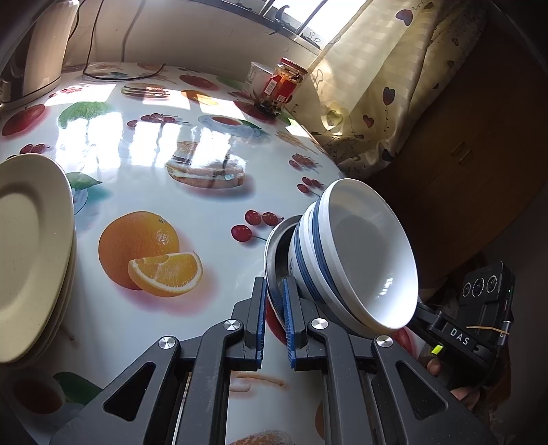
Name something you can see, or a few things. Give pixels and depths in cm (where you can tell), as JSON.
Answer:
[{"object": "heart-patterned curtain", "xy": [373, 89], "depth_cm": 53.4}, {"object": "cream electric kettle", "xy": [45, 51]}, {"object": "glossy tablecloth", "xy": [144, 192], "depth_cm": 15.7}, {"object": "table", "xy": [144, 171], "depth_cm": 16.8}, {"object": "glass jar", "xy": [283, 87]}, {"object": "metal bowl", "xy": [276, 246], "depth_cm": 14.3}]

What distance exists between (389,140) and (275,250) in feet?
2.03

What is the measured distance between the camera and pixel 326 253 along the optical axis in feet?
0.33

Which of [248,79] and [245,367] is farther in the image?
[248,79]

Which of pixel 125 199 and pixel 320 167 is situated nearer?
pixel 125 199

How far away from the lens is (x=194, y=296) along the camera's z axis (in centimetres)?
13.5

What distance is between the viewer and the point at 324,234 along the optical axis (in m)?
0.10

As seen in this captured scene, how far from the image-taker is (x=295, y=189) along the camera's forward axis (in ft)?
0.92

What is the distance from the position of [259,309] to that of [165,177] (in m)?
0.16

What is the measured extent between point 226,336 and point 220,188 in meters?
0.17

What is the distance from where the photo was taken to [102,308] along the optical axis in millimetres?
93

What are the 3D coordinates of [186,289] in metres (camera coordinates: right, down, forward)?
(-0.060, 0.042, 0.134)

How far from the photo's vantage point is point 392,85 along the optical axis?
1.474ft

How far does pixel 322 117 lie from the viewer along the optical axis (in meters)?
0.55

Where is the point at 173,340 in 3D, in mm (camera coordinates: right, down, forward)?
(-37, 41, 65)

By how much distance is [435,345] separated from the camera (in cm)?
16.5

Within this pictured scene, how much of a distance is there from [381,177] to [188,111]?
96.0 cm

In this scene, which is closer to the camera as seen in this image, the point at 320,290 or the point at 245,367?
the point at 245,367
